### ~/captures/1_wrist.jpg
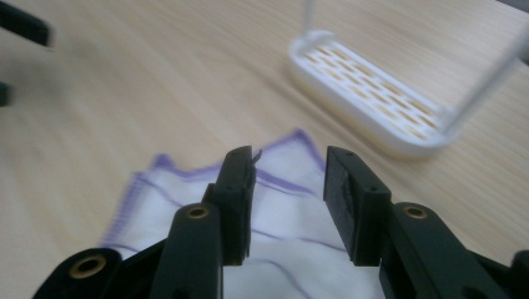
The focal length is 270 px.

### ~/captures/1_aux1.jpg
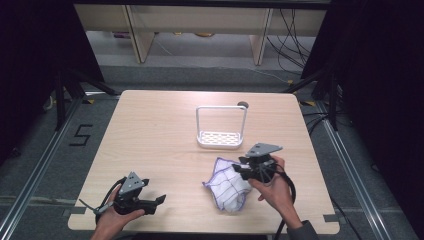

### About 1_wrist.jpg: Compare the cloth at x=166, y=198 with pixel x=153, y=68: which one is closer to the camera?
The cloth at x=166, y=198.

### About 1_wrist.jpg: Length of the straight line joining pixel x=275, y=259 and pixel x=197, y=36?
249 mm.

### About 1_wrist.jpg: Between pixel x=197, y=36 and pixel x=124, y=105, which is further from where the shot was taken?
Pixel x=197, y=36.

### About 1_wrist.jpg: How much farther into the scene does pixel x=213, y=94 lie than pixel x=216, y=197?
186 mm.

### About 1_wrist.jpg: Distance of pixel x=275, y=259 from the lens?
181 mm.

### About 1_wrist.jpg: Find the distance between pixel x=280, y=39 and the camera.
301 mm.

